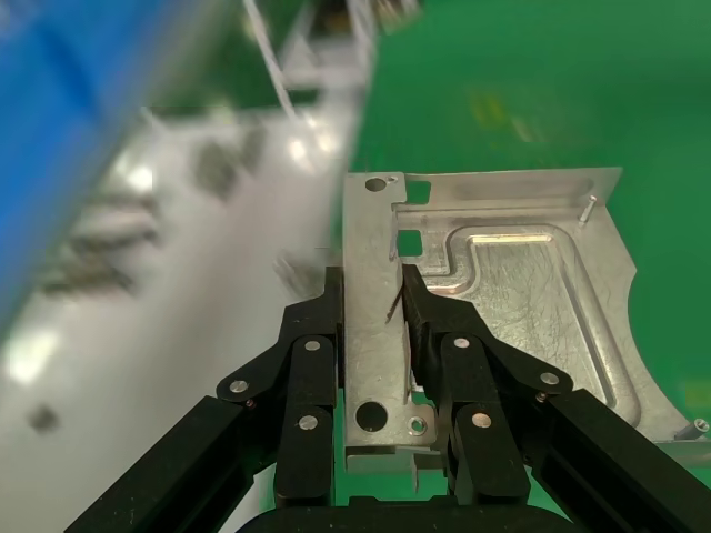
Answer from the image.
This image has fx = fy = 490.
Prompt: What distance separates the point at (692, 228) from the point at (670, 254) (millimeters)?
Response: 35

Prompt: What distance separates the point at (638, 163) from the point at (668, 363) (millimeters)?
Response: 202

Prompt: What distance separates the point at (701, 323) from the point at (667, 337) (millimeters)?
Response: 28

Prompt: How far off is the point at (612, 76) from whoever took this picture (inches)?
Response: 20.9

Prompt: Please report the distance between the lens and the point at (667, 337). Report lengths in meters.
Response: 0.360

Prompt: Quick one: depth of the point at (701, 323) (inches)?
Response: 14.3

